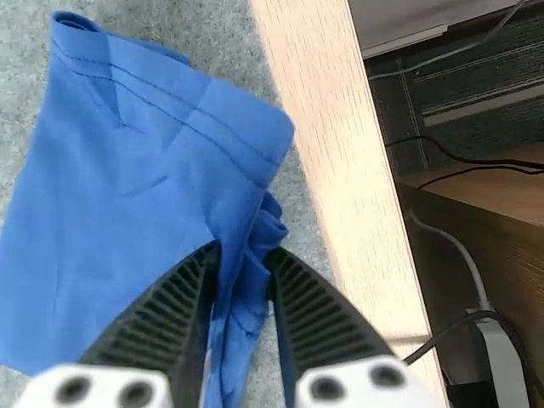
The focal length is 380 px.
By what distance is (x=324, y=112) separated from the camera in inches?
7.04

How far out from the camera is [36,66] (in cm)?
19.4

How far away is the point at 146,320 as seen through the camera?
9.3 cm

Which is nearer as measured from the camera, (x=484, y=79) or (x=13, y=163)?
(x=13, y=163)

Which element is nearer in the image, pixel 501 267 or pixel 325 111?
pixel 325 111

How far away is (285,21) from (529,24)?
1038 mm

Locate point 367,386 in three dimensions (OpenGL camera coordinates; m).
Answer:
(0.020, -0.036, -0.075)

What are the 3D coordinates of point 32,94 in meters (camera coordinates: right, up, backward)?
(-0.119, 0.053, -0.197)

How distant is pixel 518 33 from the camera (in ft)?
3.071

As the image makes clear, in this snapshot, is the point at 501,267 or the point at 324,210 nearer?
the point at 324,210

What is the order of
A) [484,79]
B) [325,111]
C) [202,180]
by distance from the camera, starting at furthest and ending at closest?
[484,79]
[325,111]
[202,180]

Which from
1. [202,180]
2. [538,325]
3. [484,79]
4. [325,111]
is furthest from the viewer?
[484,79]

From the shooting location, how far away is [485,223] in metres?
0.440

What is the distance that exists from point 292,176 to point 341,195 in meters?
0.025

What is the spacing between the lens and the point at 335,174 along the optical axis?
7.22 inches

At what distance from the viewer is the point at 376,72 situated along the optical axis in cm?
100.7

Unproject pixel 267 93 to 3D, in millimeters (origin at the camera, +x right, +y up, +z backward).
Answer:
(0, 49, -179)

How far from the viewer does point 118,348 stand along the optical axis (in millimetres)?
85

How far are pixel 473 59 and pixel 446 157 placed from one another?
0.249 metres

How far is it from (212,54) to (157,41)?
0.027 meters

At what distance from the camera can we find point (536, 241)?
34.0 cm

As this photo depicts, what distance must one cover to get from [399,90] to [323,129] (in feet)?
3.013

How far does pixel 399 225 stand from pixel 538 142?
98.6cm
